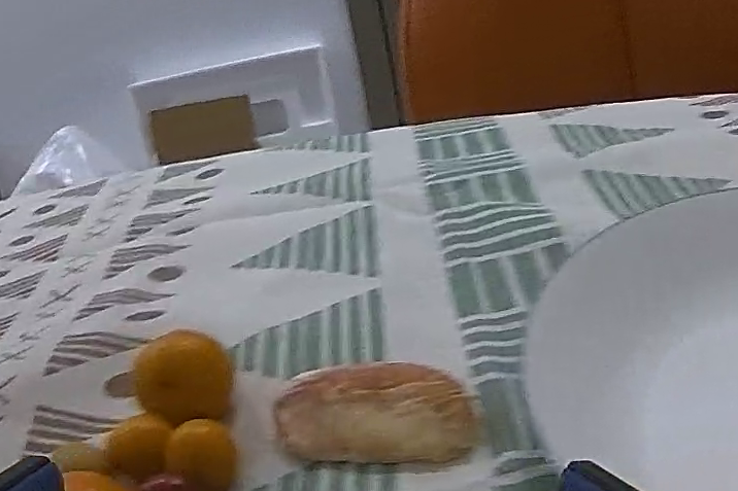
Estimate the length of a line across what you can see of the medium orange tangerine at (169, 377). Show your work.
Physical size ≈ 3.7 cm
Endpoints: (132, 381), (234, 371)
Apparent size = √((234 − 132)² + (381 − 371)²) = 102 px
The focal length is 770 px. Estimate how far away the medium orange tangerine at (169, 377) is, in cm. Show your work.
Depth = focal length × physical size / apparent size = 770 × 3.7 / 102 = 27.9 cm
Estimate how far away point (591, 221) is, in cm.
34.1
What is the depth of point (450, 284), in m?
0.325
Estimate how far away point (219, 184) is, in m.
0.491
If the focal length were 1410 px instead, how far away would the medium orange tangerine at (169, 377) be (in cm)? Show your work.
Depth = focal length × physical size / apparent size = 1410 × 3.7 / 102 = 51.1 cm
